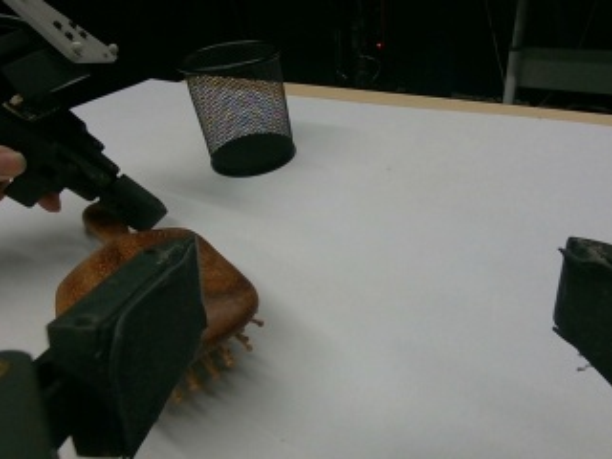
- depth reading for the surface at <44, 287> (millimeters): 297
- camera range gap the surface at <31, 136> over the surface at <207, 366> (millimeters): 35
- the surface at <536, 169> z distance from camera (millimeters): 324
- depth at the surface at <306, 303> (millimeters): 245
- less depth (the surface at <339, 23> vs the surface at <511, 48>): surface at <511, 48>
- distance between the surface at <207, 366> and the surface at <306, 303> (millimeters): 64
